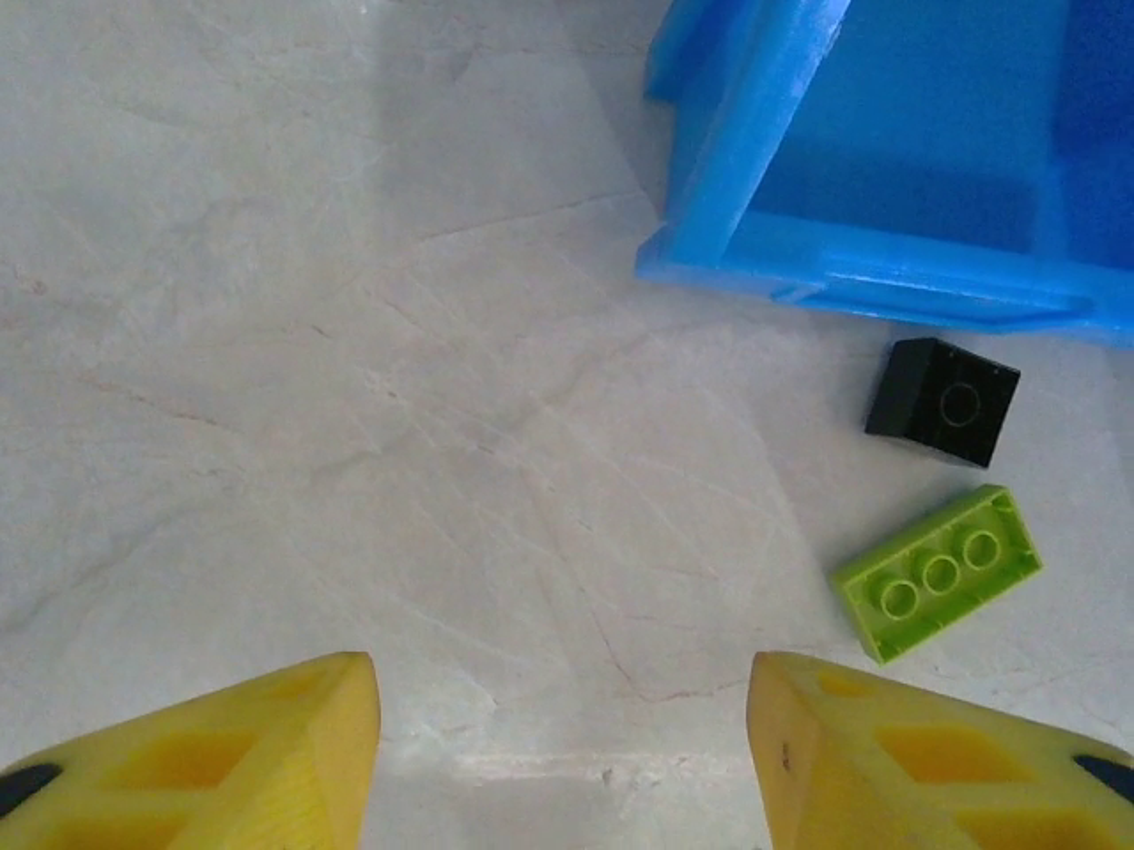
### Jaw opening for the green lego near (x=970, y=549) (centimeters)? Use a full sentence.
In reality, the green lego near (x=970, y=549) is 3.3 cm wide.

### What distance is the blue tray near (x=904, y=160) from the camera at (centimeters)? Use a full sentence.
From where the picture was taken, the blue tray near (x=904, y=160) is about 22.4 cm away.

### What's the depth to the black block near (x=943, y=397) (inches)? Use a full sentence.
The camera is separated from the black block near (x=943, y=397) by 8.2 in.

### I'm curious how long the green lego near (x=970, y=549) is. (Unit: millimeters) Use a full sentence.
The longest visible dimension of the green lego near (x=970, y=549) is 65 mm.

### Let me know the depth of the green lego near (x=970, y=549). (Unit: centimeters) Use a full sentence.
The green lego near (x=970, y=549) sits 22.8 cm from the camera.

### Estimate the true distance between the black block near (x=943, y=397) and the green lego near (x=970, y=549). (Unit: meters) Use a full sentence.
Measured point to point, the black block near (x=943, y=397) and the green lego near (x=970, y=549) are 0.057 m apart.

